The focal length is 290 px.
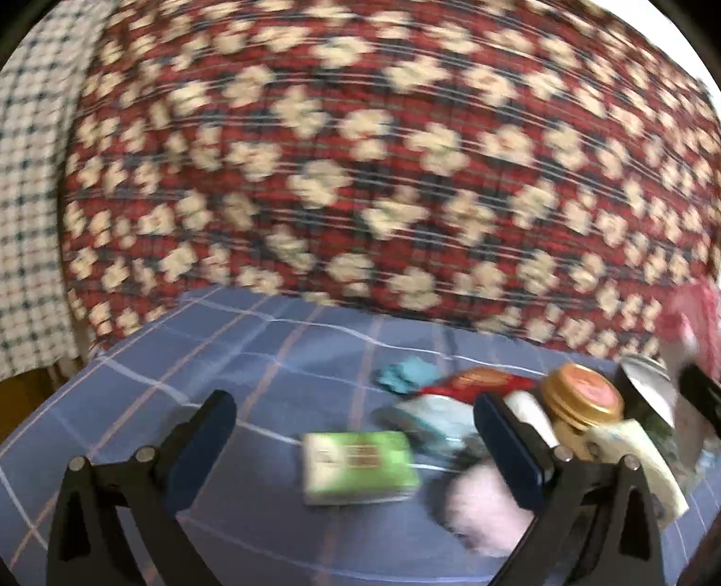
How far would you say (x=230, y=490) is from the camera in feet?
0.45

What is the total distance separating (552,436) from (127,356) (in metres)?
0.39

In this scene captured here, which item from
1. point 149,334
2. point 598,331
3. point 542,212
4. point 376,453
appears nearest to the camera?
point 376,453

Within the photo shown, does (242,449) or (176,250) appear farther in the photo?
(176,250)

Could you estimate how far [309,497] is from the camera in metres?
0.14

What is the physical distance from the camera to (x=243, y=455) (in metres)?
0.17

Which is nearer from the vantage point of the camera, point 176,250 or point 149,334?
point 149,334

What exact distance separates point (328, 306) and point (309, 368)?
16.6cm

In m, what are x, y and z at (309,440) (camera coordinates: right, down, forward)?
(-0.034, 0.098, 0.170)

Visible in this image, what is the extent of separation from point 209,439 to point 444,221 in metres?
0.37

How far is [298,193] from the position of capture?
0.37 m

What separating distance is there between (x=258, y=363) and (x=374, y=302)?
0.21m

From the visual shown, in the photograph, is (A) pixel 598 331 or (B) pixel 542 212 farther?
(A) pixel 598 331

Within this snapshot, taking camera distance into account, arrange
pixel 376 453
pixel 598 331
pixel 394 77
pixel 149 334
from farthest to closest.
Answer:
pixel 598 331 → pixel 394 77 → pixel 149 334 → pixel 376 453

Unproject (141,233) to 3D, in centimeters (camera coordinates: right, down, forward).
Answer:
(-43.1, -12.6, 43.7)

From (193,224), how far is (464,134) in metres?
0.45

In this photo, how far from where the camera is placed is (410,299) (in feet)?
1.39

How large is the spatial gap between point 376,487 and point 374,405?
0.350 ft

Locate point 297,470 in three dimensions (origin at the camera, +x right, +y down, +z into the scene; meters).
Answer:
(-0.043, 0.122, 0.168)

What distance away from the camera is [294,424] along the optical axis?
0.685ft

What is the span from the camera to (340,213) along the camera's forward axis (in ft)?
1.25

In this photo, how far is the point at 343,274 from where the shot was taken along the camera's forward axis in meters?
0.42

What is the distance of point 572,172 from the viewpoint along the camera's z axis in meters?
0.32
